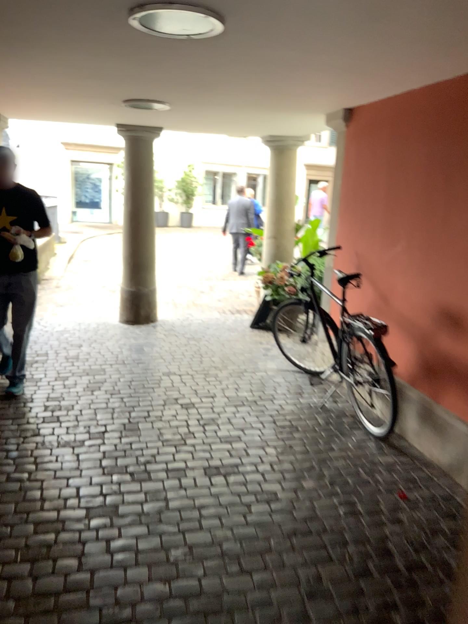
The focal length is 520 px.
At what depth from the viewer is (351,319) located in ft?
11.8

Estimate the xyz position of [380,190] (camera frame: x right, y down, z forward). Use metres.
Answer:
(1.04, -0.81, 3.68)

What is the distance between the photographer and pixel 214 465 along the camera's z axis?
286cm

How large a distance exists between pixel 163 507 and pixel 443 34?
2.36 meters

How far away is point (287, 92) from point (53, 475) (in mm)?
2669

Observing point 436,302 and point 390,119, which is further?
point 390,119

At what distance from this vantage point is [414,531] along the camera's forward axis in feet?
7.75

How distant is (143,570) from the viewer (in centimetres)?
202

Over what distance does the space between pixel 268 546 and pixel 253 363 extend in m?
2.53

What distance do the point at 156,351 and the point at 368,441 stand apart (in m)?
2.33

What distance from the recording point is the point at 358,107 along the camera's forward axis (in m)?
3.97

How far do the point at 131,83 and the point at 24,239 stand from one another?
4.11 feet

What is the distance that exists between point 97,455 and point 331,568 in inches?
56.1

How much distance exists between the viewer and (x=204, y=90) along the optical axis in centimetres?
340

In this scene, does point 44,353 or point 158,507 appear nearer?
point 158,507

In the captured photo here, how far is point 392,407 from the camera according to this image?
117 inches

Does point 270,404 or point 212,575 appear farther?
point 270,404

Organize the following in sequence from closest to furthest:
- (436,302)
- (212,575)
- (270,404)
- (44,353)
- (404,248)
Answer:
(212,575) < (436,302) < (404,248) < (270,404) < (44,353)

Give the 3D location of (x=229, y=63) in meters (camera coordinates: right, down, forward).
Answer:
(-0.02, -1.22, 2.63)

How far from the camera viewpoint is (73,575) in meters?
1.97

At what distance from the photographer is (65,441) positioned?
3.06 metres

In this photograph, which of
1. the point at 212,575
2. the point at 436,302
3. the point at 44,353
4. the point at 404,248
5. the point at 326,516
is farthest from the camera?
the point at 44,353

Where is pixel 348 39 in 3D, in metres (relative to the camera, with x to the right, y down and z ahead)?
(0.48, -1.11, 2.19)
